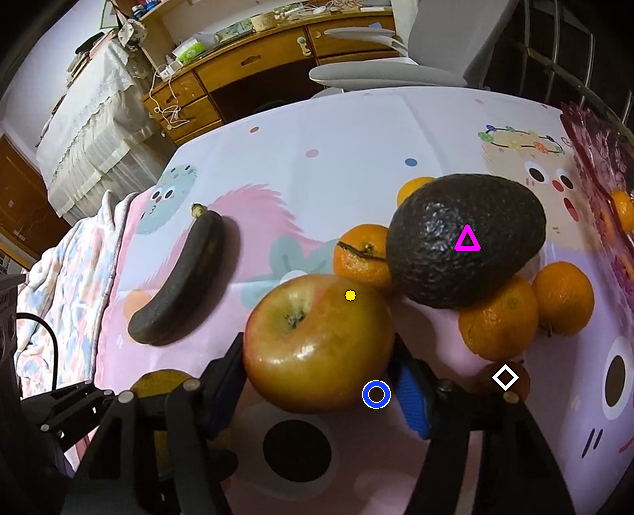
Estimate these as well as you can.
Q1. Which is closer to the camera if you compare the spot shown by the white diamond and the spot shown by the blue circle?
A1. spot shown by the white diamond

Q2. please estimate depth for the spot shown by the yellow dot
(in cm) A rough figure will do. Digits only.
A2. 9

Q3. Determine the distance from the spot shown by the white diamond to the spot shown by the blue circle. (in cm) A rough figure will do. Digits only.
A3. 7

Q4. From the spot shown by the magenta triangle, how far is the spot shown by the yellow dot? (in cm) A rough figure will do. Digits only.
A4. 5

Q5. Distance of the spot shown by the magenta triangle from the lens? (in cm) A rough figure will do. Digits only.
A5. 7

